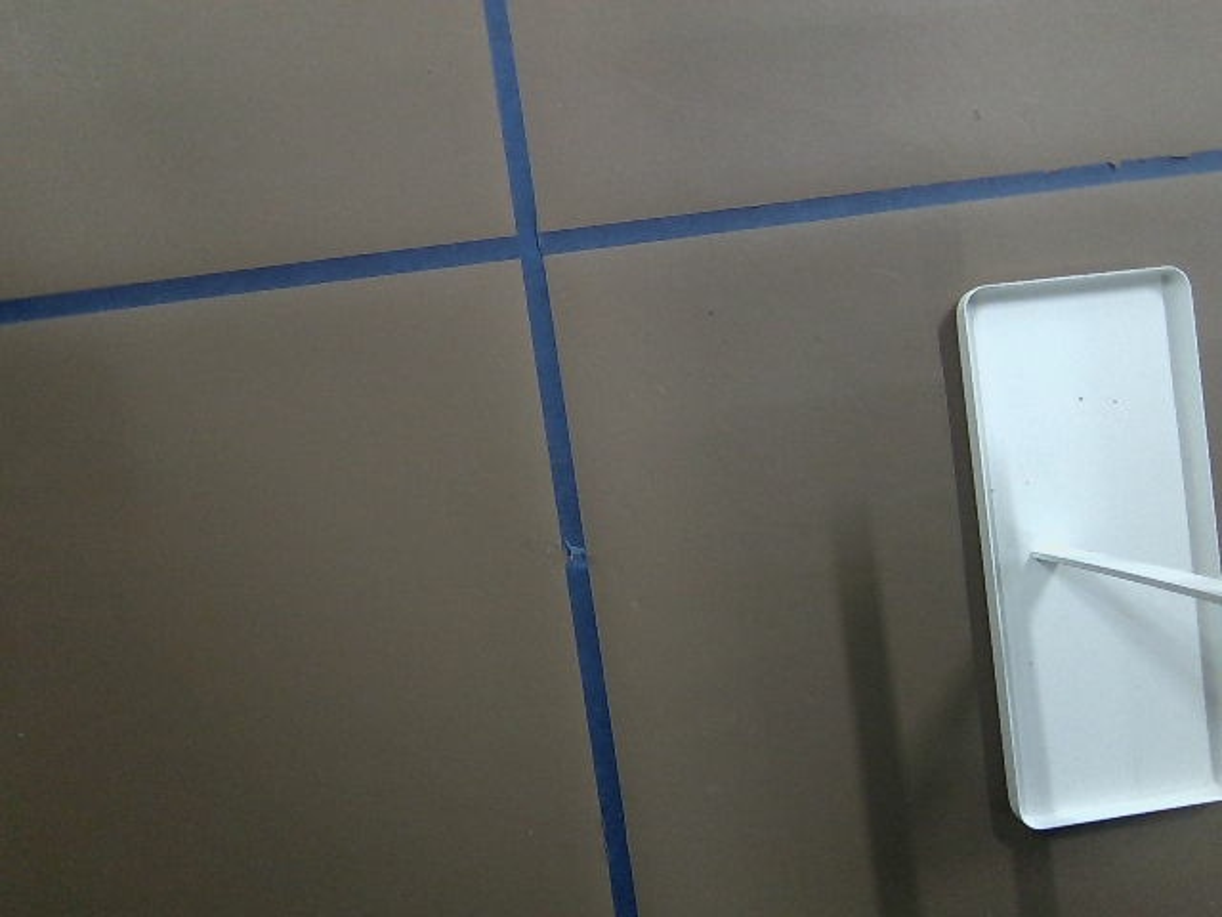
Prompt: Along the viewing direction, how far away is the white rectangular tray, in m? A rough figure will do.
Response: 0.40 m.

